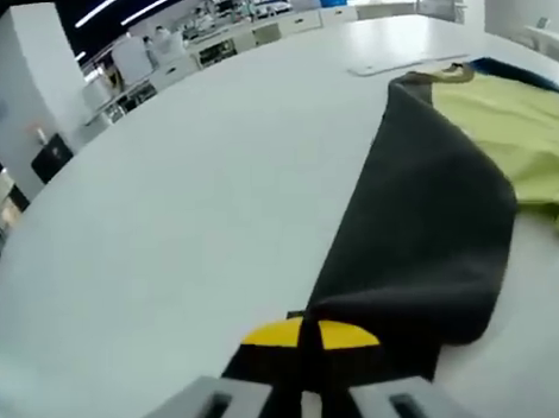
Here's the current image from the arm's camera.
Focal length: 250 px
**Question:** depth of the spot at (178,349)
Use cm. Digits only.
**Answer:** 15.8

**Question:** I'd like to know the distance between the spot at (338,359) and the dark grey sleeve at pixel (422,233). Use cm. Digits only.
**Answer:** 9.9

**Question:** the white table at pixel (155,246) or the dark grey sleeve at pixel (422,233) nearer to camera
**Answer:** dark grey sleeve

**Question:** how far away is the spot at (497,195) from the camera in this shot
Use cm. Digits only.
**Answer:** 12.7

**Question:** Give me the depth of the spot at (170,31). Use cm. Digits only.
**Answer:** 431.9

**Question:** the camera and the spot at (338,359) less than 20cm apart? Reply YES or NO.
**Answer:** YES

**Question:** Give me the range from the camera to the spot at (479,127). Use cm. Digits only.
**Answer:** 19.7

